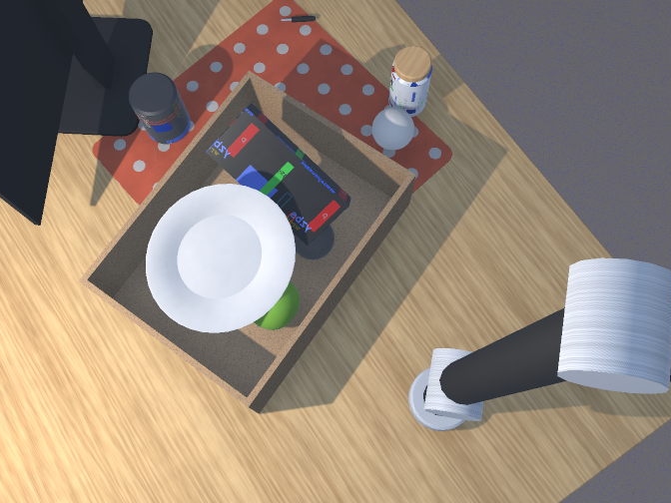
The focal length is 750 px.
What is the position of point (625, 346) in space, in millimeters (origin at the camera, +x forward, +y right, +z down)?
(471, 179, 59)

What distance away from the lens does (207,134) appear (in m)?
1.111

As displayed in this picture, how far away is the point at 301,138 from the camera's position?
3.992ft

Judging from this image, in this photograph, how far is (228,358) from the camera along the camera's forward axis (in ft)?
3.692

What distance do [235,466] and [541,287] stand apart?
529 mm

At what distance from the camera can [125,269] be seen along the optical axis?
1136 mm

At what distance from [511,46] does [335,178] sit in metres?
1.030

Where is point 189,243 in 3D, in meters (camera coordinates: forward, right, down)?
(1.003, -0.196, -0.011)

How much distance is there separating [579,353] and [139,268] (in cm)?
82.7

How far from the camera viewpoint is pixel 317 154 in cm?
121.6

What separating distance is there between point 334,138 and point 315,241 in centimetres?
15.8

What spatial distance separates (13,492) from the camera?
3.547 feet

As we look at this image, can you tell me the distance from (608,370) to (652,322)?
0.139 feet

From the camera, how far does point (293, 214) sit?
1.060m

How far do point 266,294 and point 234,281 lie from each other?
0.050 meters

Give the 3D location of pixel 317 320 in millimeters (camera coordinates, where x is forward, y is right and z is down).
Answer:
(1068, -26, 99)

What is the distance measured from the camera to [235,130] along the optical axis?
3.351ft

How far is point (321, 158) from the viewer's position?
121.4 centimetres
